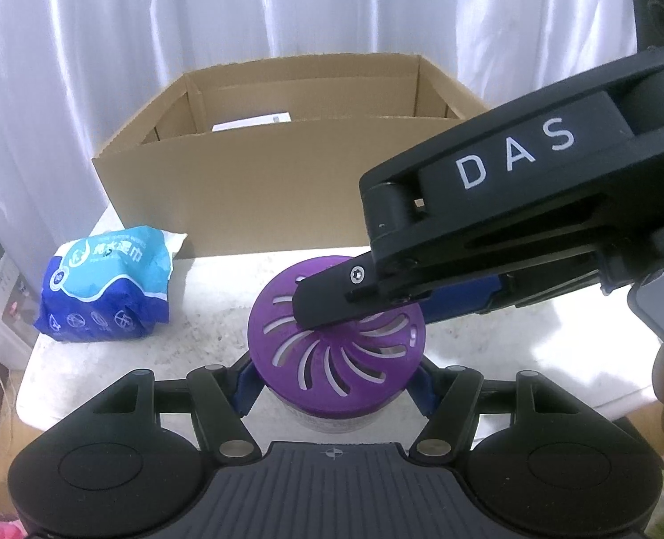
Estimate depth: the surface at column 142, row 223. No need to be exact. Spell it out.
Two hundred thirty-four millimetres.

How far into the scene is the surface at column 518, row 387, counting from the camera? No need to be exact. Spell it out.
Seventy-seven millimetres.

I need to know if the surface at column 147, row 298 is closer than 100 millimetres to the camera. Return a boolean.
False

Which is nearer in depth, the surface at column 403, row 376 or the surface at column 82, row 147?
The surface at column 403, row 376.

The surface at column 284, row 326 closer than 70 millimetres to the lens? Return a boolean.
False

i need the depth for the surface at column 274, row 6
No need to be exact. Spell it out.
Three hundred fifty-six millimetres.

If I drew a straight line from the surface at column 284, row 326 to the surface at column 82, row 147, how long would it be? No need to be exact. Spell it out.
Five hundred fifty-four millimetres.

